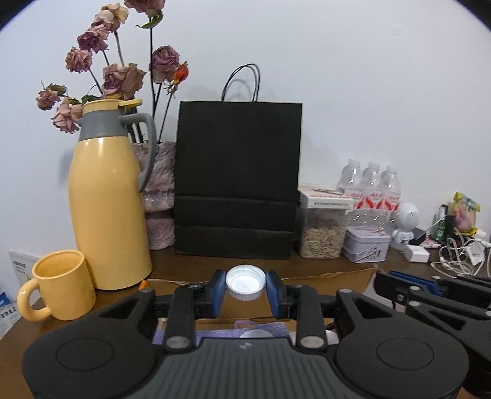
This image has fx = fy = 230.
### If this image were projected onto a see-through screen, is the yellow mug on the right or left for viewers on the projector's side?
left

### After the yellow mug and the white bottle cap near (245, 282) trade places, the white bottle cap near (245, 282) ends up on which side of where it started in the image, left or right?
left

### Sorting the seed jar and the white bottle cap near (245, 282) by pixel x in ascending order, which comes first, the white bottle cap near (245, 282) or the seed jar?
the white bottle cap

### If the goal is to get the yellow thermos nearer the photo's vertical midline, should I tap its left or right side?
left

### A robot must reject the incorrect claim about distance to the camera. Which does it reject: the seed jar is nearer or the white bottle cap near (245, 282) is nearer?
the seed jar is nearer

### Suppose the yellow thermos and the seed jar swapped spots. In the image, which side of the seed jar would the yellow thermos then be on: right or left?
right

